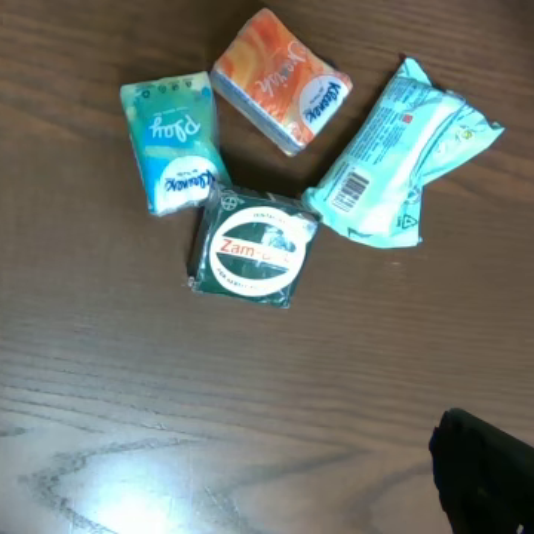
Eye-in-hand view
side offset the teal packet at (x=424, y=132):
5 inches to the right
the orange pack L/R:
right
